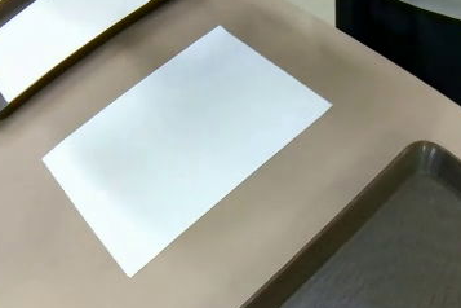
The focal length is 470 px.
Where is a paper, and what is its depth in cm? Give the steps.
Pixel: (163, 154)
Endpoints: (86, 218), (270, 62)
Size in the image = sqrt((270 - 86)**2 + (218 - 62)**2) = 241 px
Physical size ~ 25.8 cm
Distance = focal length * physical size / size in the image = 470 * 25.8 / 241 = 50.3 cm
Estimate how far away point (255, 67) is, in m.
0.50
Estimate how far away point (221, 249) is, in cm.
41.9
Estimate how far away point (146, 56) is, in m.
0.56
